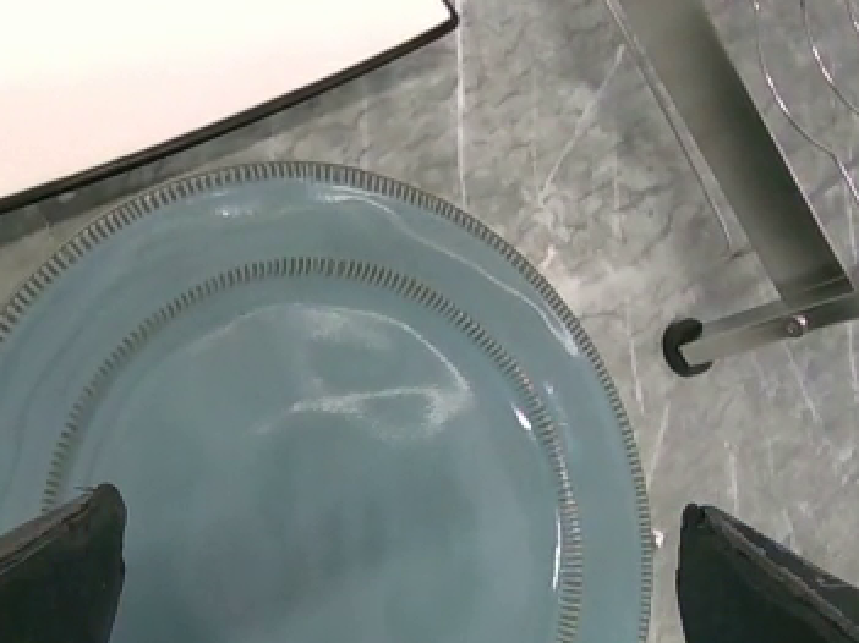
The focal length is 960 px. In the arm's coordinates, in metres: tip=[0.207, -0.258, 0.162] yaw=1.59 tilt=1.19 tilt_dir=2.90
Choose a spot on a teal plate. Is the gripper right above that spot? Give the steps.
Teal plate: pixel (356, 426)
Where the gripper would land: (158, 565)
Offset right in the picture ~ 0.055 m
Offset up in the picture ~ 0.044 m
Picture right, in the arm's axes = (cos(yaw), sin(yaw)) = (cos(1.59), sin(1.59)) = (-0.019, 1.000)
Picture up, in the arm's axes = (-sin(yaw), cos(yaw)) = (-1.000, -0.019)
Move = offset right * picture right + offset up * picture up = 0.055 * (-0.019, 1.000) + 0.044 * (-1.000, -0.019) = (-0.045, 0.054) m
New position = tip + move = (0.207, -0.258) + (-0.045, 0.054) = (0.162, -0.204) m
Distance to move = sqrt((-0.045)**2 + 0.054**2) = 0.070 m
Lined up (within 0.02 m)? 0.070 >= 0.02, so no
